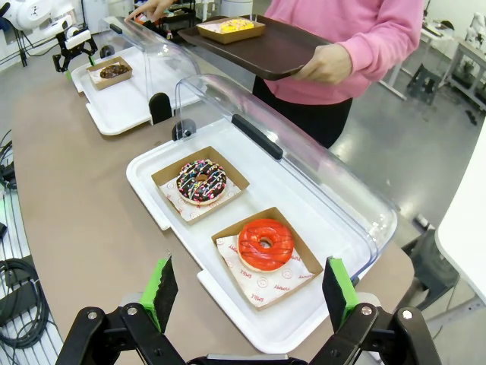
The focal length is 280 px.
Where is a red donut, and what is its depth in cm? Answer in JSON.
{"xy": [266, 242], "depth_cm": 44.6}
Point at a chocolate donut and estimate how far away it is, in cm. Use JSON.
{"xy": [201, 180], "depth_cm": 50.4}
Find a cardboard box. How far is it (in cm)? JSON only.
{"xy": [162, 176], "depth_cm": 51.9}
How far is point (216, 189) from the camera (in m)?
0.497
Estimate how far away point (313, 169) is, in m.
0.337
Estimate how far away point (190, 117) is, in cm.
55.1
